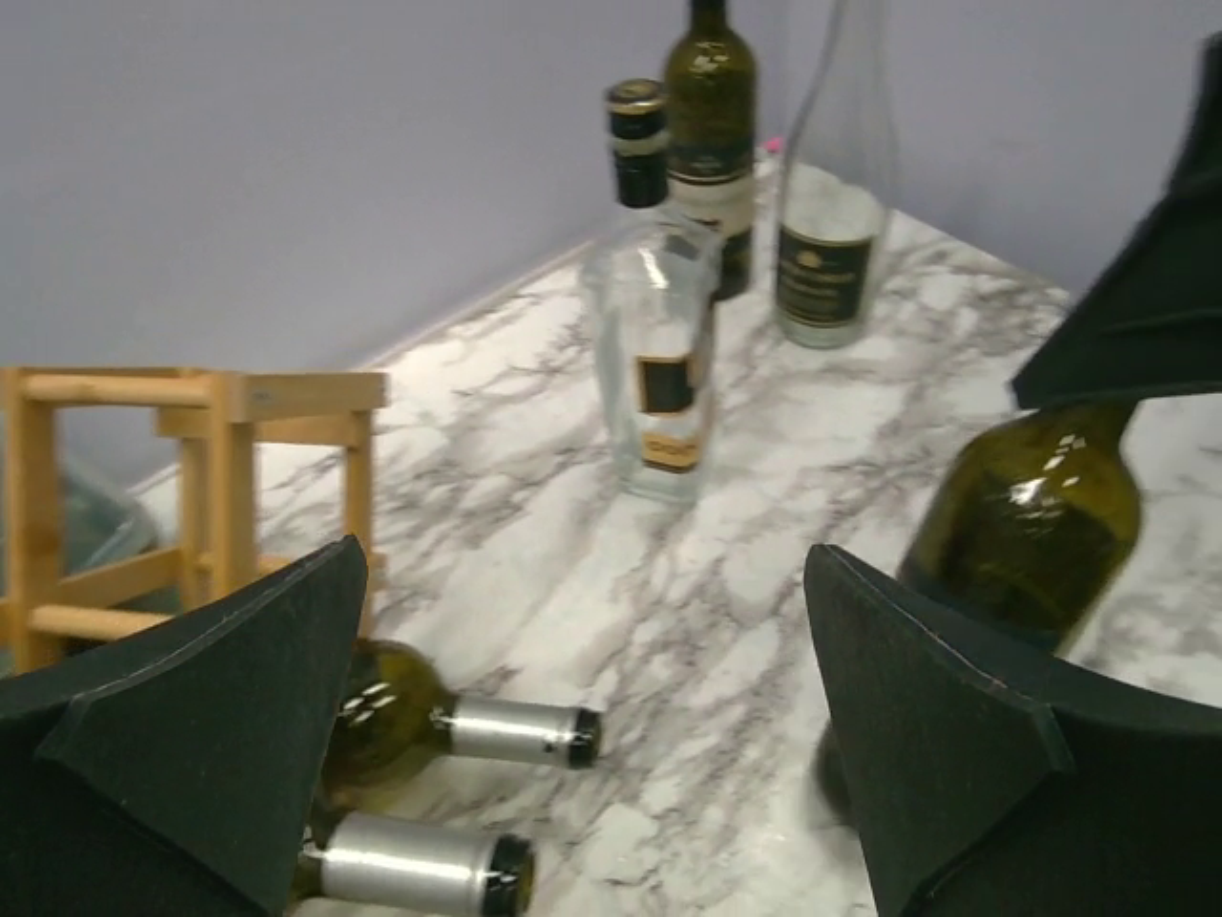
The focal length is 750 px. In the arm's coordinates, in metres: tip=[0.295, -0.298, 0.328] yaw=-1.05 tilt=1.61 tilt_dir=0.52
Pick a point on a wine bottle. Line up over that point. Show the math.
Wine bottle: pixel (1028, 530)
Going straight down, the gripper lands at: (660, 913)
Gap right in the image ≈ 0.150 m
Gap up in the image ≈ 0.082 m
Image right, in the arm's axes = (cos(yaw), sin(yaw)) = (cos(-1.05), sin(-1.05)) = (0.498, -0.867)
Image up, in the arm's axes = (-sin(yaw), cos(yaw)) = (0.867, 0.498)
Move = gap right × image right + gap up × image up = 0.150 × (0.498, -0.867) + 0.082 × (0.867, 0.498) = (0.146, -0.089) m
New position = tip + move = (0.295, -0.298) + (0.146, -0.089) = (0.441, -0.387) m
Length of the move = √(0.146² + (-0.089)²) = 0.171 m
Lined up before the move (within 0.02 m)? 0.171 ≥ 0.02, so no
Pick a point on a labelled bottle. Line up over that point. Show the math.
Labelled bottle: pixel (401, 717)
Going straight down, the gripper lands at: (660, 913)
Gap right in the image ≈ -0.115 m
Gap up in the image ≈ 0.063 m
Image right, in the arm's axes = (cos(yaw), sin(yaw)) = (cos(-1.05), sin(-1.05)) = (0.498, -0.867)
Image up, in the arm's axes = (-sin(yaw), cos(yaw)) = (0.867, 0.498)
Move = gap right × image right + gap up × image up = -0.115 × (0.498, -0.867) + 0.063 × (0.867, 0.498) = (-0.003, 0.131) m
New position = tip + move = (0.295, -0.298) + (-0.003, 0.131) = (0.292, -0.167) m
Length of the move = √((-0.003)² + 0.131²) = 0.131 m
Lined up before the move (within 0.02 m)? 0.131 ≥ 0.02, so no
